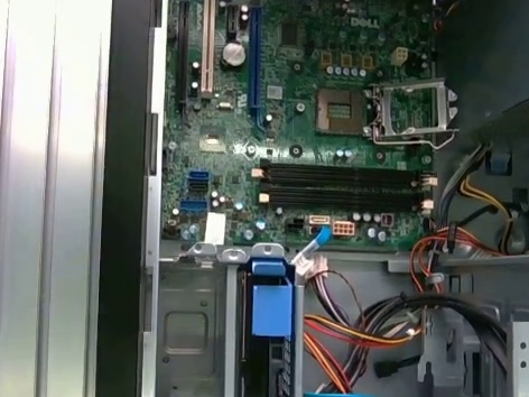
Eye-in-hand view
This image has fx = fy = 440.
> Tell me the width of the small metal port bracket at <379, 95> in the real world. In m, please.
0.062
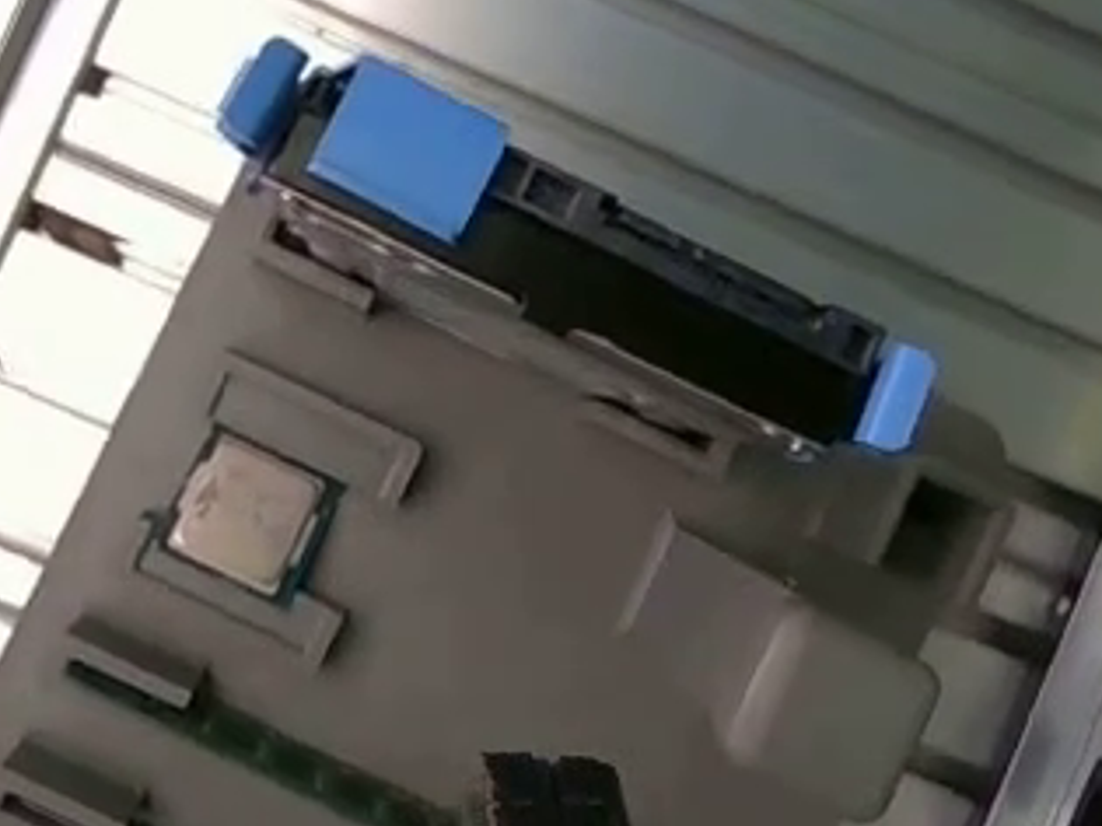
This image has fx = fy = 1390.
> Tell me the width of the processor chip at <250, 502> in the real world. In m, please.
0.034
